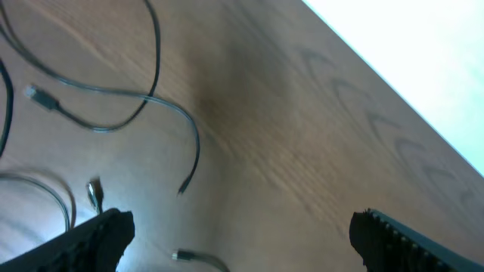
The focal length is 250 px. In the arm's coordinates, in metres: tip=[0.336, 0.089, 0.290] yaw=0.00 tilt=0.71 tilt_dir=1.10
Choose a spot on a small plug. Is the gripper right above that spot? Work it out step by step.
Small plug: at (35, 94)
Going straight down, the gripper lands at: (170, 188)
Offset right in the image ≈ -0.182 m
Offset up in the image ≈ 0.125 m
Image right, in the arm's axes = (cos(yaw), sin(yaw)) = (cos(0.00), sin(0.00)) = (1.000, 0.000)
Image up, in the arm's axes = (-sin(yaw), cos(yaw)) = (0.000, 1.000)
Move = offset right × image right + offset up × image up = -0.182 × (1.000, 0.000) + 0.125 × (0.000, 1.000) = (-0.182, 0.125) m
Target = tip + move = (0.336, 0.089) + (-0.182, 0.125) = (0.154, 0.214) m
Distance to move = √((-0.182)² + 0.125²) = 0.221 m
Lined up (within 0.02 m)? 0.221 ≥ 0.02, so no
